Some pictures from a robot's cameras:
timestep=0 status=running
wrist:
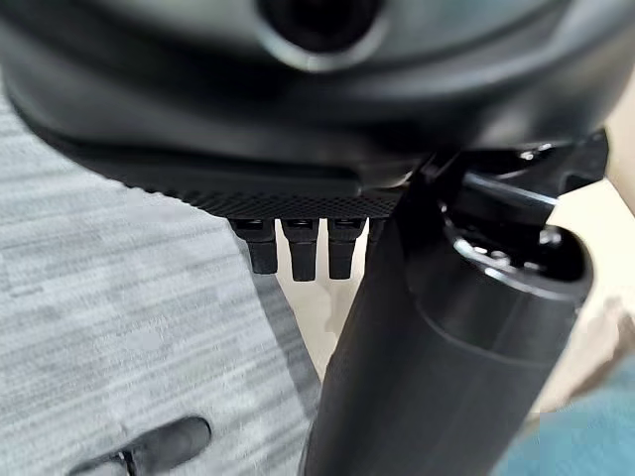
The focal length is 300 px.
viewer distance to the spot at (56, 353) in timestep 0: 51.6 cm
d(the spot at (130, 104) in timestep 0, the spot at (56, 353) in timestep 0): 67.2 cm
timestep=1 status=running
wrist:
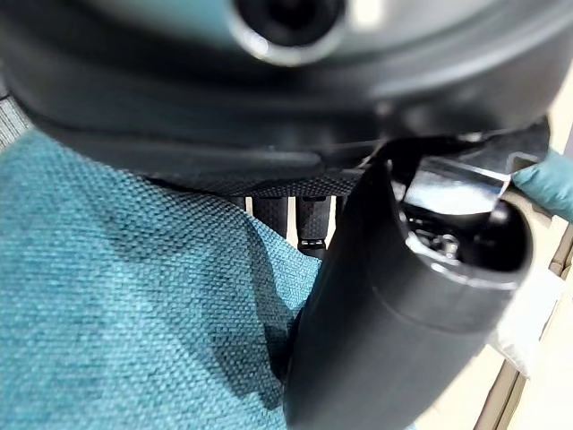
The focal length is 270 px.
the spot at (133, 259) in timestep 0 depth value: 59.7 cm
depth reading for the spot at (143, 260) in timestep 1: 7.0 cm
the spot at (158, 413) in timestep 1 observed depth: 6.1 cm
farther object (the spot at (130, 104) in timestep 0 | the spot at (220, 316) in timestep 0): the spot at (220, 316) in timestep 0
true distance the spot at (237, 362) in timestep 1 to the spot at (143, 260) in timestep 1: 3.7 cm
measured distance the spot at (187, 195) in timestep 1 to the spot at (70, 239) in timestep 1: 2.9 cm
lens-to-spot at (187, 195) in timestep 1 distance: 7.6 cm
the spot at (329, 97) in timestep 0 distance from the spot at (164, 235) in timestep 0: 67.6 cm
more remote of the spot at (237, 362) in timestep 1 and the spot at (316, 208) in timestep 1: the spot at (316, 208) in timestep 1
